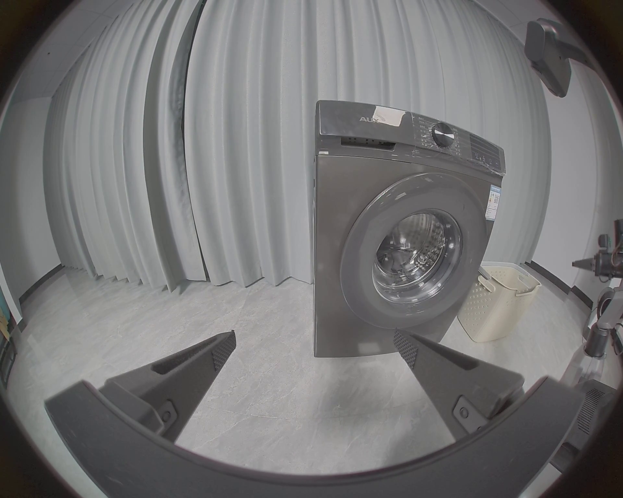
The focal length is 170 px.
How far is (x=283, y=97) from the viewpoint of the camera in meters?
0.696

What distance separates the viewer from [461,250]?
16.72 inches

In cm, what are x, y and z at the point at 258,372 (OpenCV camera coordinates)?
(-20.6, 49.3, 55.9)

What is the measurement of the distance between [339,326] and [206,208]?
91.9cm

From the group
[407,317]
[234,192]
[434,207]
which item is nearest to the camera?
[434,207]

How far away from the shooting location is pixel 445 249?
47.1cm

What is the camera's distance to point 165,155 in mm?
667

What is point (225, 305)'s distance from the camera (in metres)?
0.911

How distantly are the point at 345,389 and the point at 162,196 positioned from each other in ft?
4.371

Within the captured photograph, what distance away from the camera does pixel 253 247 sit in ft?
3.401

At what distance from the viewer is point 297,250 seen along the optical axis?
40.54 inches

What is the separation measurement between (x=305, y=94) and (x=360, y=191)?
2.299 ft

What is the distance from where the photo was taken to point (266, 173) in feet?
2.653

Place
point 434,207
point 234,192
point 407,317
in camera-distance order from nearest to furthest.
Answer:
1. point 434,207
2. point 407,317
3. point 234,192

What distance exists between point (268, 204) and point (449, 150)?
80.5 centimetres

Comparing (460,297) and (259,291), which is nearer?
(460,297)

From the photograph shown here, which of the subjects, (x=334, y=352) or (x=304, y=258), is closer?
(x=334, y=352)

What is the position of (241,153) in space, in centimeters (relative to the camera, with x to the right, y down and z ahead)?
(-37.4, -51.3, 79.8)

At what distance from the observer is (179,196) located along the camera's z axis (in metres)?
0.799

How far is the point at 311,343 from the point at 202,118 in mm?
1282

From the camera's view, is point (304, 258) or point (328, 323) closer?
point (328, 323)

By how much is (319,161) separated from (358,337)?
582mm

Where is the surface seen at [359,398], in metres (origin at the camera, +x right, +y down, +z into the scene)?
(0.174, 0.535, 0.464)
